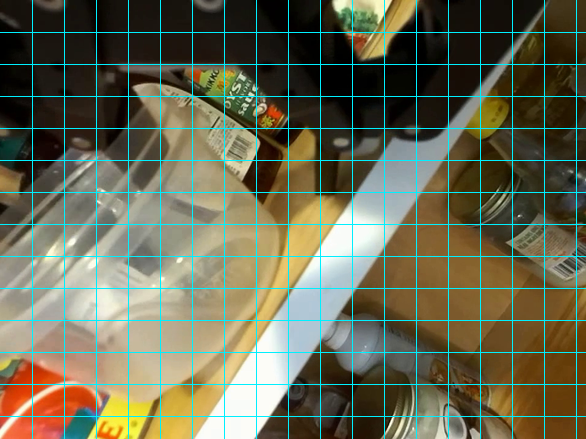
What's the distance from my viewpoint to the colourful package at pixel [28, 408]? 0.23 m
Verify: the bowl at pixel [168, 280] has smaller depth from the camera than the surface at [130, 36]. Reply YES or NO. NO
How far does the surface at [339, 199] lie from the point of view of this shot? 0.15 m
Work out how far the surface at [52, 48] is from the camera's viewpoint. 0.08 m
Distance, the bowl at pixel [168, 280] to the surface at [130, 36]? 0.07 m
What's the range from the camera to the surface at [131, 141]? 0.14 m
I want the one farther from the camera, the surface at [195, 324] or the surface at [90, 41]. The surface at [195, 324]
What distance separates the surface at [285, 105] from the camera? 0.10 m
